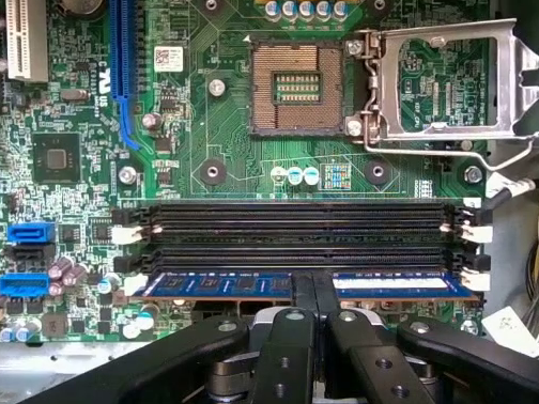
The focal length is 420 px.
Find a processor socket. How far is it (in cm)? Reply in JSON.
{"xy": [297, 87], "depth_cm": 19.0}
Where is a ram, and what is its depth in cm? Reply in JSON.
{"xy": [268, 284], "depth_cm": 18.1}
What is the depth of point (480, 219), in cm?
17.4
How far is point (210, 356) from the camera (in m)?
0.100
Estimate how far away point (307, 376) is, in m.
0.085
